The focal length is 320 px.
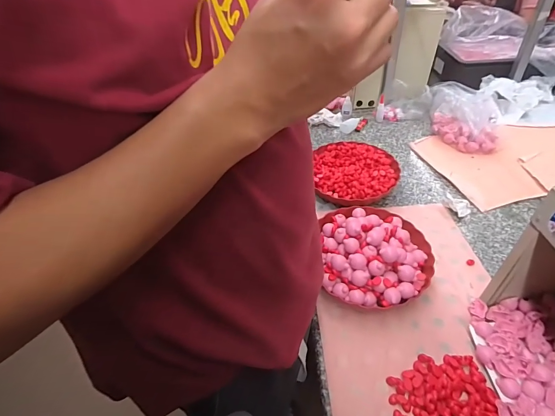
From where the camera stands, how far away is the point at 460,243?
2.216 feet

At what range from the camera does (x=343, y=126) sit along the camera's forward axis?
102.2 cm

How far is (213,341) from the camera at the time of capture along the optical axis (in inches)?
14.07

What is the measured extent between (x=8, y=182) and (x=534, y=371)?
25.19 inches

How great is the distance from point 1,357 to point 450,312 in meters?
0.605

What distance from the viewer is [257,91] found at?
0.661ft

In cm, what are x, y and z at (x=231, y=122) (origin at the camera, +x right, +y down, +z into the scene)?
(-2.8, -5.2, 20.0)

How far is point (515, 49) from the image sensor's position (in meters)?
1.064

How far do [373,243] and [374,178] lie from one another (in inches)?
9.93

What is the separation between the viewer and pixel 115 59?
16.8cm

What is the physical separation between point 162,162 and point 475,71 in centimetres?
131.1

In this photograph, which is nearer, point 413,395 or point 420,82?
point 413,395

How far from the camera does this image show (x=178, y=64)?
0.668ft

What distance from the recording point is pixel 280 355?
40.1cm

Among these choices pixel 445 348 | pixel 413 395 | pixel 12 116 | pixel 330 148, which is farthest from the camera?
pixel 330 148

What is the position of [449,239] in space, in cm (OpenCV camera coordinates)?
(38.1, 7.0, 68.8)

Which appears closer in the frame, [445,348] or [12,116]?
[12,116]

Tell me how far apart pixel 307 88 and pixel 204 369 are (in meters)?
0.328

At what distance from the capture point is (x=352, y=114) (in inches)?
43.91

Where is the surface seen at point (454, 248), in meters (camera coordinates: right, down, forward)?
(0.382, 0.086, 0.670)

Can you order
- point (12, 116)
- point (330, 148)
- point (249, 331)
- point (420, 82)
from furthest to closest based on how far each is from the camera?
point (420, 82) > point (330, 148) > point (249, 331) > point (12, 116)

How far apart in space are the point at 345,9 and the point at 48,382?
591 millimetres

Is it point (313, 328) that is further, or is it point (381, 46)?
point (313, 328)
